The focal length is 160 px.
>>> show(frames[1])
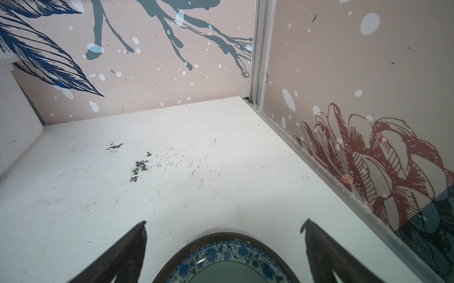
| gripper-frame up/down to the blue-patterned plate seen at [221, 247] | 9.3 cm down |
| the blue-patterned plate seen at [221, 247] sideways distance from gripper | 0.4 cm left |
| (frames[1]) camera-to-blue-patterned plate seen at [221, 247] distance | 17.7 cm |
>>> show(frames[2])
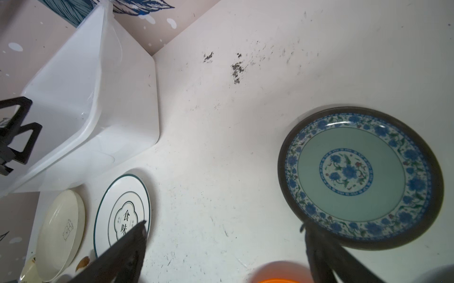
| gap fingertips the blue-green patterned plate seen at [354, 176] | 18.5 cm |
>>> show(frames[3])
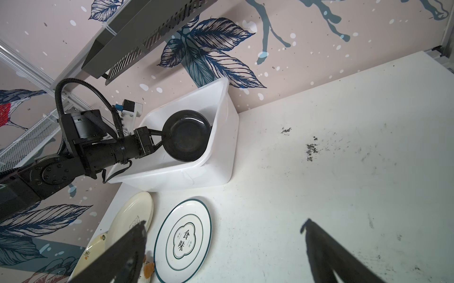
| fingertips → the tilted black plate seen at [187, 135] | 43.6 cm |
